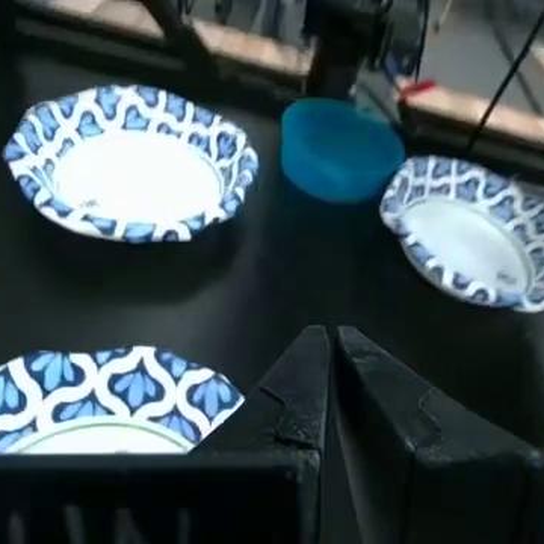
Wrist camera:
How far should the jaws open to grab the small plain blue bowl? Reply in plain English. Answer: A grasp on the small plain blue bowl requires a jaw opening of about 11.2 cm.
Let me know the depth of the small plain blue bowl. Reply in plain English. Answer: From the viewpoint of this photo, the small plain blue bowl is 48.0 cm away.
